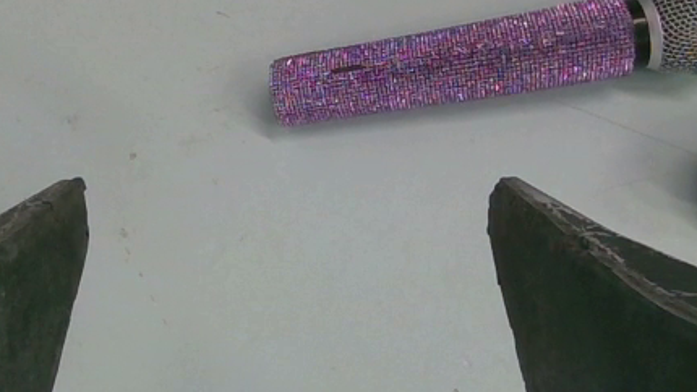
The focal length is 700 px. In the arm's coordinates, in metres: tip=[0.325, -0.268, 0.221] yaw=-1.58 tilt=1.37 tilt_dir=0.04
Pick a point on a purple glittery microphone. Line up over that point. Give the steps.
Purple glittery microphone: pixel (456, 59)
Going straight down, the gripper lands at: (398, 352)
Offset right in the picture ≈ 0.044 m
Offset up in the picture ≈ 0.133 m
Picture right, in the arm's axes = (cos(yaw), sin(yaw)) = (cos(-1.58), sin(-1.58)) = (-0.009, -1.000)
Picture up, in the arm's axes = (-sin(yaw), cos(yaw)) = (1.000, -0.009)
Move = offset right × picture right + offset up × picture up = 0.044 × (-0.009, -1.000) + 0.133 × (1.000, -0.009) = (0.133, -0.045) m
New position = tip + move = (0.325, -0.268) + (0.133, -0.045) = (0.458, -0.313) m
Length of the move = √(0.133² + (-0.045)²) = 0.140 m
Lined up before moving (within 0.02 m)? 0.140 ≥ 0.02, so no
